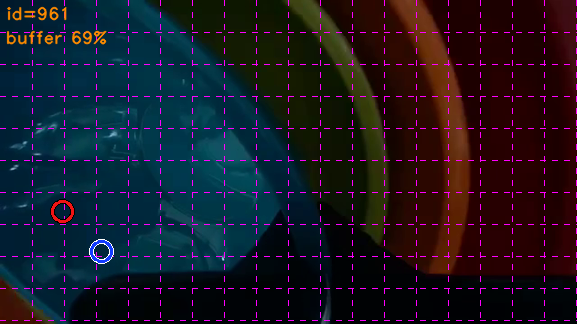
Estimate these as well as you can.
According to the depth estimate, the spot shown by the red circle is 0.147 m from the camera.
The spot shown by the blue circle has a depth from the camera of 0.150 m.
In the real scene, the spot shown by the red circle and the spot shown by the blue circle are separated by 0.028 m, point to point.
